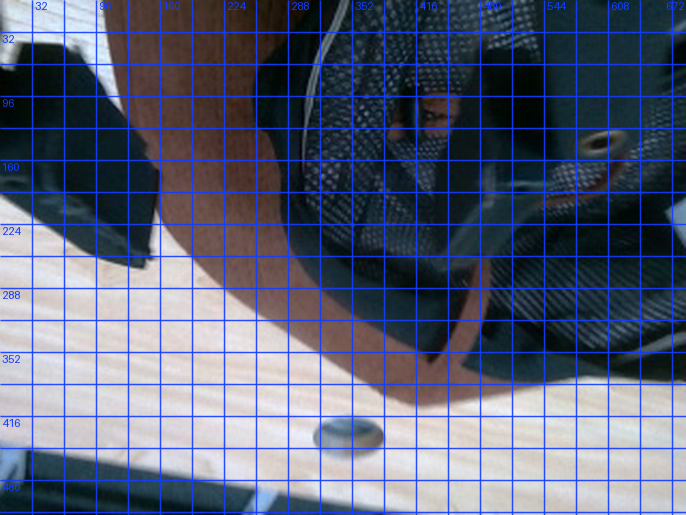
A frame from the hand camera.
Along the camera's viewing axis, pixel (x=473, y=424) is 316 mm out.
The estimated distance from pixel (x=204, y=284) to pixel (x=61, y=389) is 136 mm.
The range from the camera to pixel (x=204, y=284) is 245 mm.
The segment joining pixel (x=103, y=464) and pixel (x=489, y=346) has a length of 1560 mm.
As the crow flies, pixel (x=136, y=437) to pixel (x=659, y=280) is 323 mm.
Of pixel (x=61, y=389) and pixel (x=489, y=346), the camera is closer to pixel (x=489, y=346).
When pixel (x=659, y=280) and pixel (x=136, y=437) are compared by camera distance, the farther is pixel (x=136, y=437).
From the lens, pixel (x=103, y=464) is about 1392 mm away.
